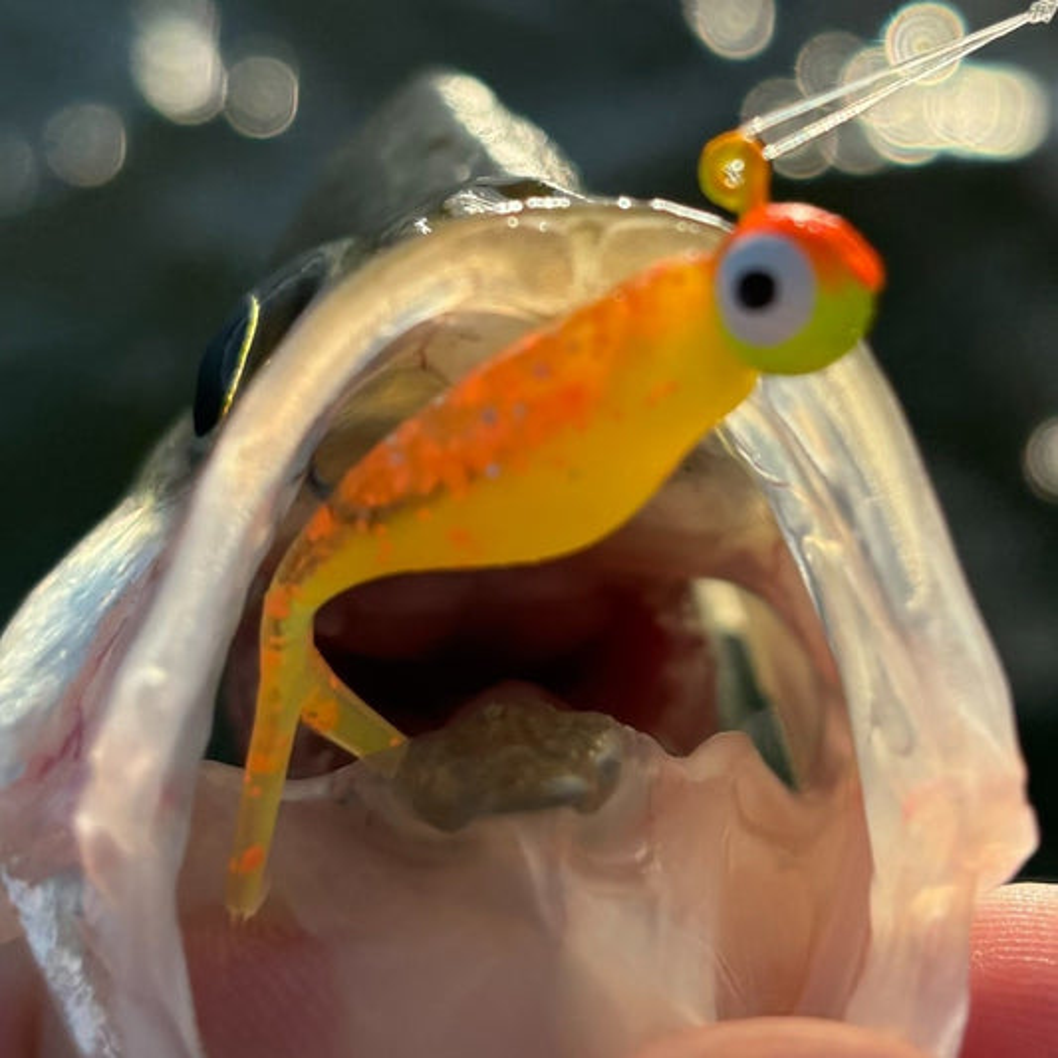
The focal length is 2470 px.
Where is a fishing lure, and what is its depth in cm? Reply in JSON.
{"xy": [550, 451], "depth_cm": 11.1}
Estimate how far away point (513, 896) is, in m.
0.139
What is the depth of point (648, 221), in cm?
12.0
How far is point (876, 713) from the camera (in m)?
0.127
